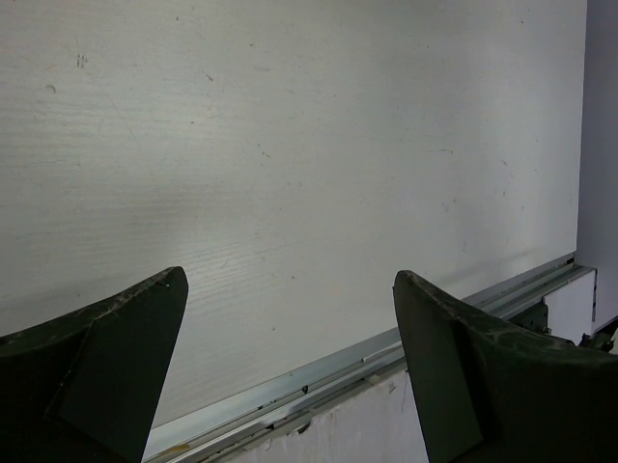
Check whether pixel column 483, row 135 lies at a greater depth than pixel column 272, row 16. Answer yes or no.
Yes.

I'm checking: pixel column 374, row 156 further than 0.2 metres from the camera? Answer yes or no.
Yes.

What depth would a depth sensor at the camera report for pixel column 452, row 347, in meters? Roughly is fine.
Roughly 0.09 metres.

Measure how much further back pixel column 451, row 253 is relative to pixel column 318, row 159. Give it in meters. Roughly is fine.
Roughly 0.11 metres.

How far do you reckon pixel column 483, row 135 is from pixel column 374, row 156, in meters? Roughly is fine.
Roughly 0.17 metres.

